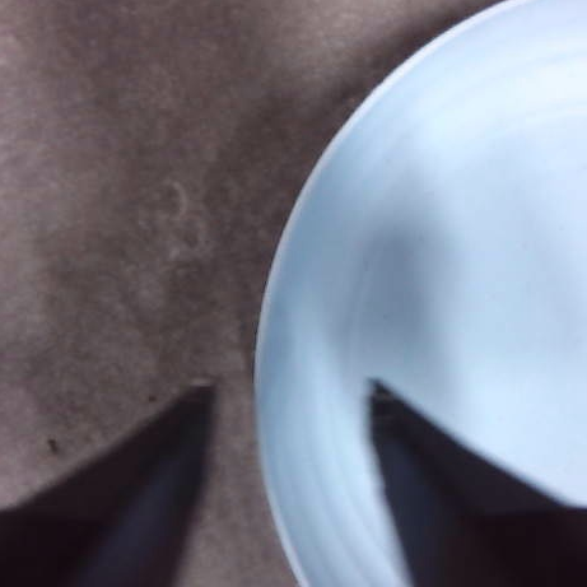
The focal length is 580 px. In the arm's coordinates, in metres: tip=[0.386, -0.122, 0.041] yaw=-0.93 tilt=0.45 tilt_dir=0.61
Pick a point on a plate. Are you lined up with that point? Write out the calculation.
Plate: pixel (483, 252)
Going straight down, the gripper lands at: (290, 392)
Gap right in the picture ≈ 0.054 m
Gap up in the picture ≈ 0.037 m
Picture right, in the arm's axes = (cos(yaw), sin(yaw)) = (cos(-0.93), sin(-0.93)) = (0.598, -0.802)
Picture up, in the arm's axes = (-sin(yaw), cos(yaw)) = (0.802, 0.598)
Move = gap right × picture right + gap up × picture up = 0.054 × (0.598, -0.802) + 0.037 × (0.802, 0.598) = (0.062, -0.021) m
Goal = tip + move = (0.386, -0.122) + (0.062, -0.021) = (0.448, -0.143) m
Length of the move = √(0.062² + (-0.021)²) = 0.065 m
Lined up (within 0.02 m)? 0.065 ≥ 0.02, so no
